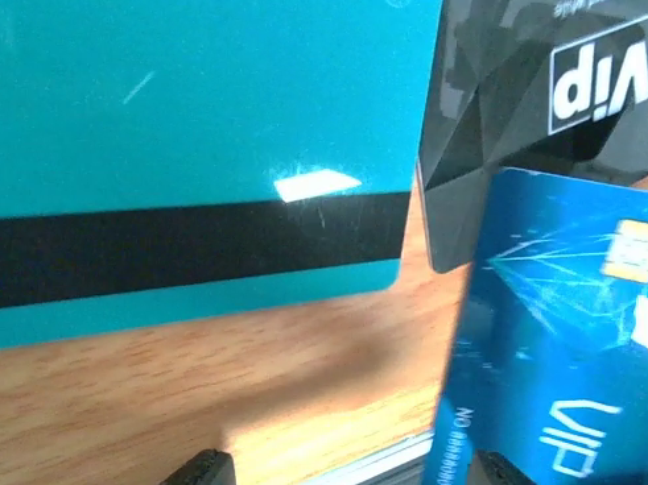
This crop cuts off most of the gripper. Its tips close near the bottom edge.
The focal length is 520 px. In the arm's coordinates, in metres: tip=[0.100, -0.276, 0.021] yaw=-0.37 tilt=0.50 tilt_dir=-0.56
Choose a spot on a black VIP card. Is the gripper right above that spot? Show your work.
Black VIP card: pixel (593, 82)
Spot straight below the gripper: (318, 430)
Error right in the image ~ 0.055 m
Error up in the image ~ 0.063 m
Image right, in the arm's axes = (cos(yaw), sin(yaw)) = (cos(-0.37), sin(-0.37)) = (0.932, -0.362)
Image up, in the arm's axes = (-sin(yaw), cos(yaw)) = (0.362, 0.932)
Move = error right * image right + error up * image up = 0.055 * (0.932, -0.362) + 0.063 * (0.362, 0.932) = (0.074, 0.039) m
Target = tip + move = (0.100, -0.276) + (0.074, 0.039) = (0.174, -0.237) m
Distance to move = sqrt(0.074**2 + 0.039**2) = 0.084 m
Lined up (within 0.02 m)? 0.084 >= 0.02, so no
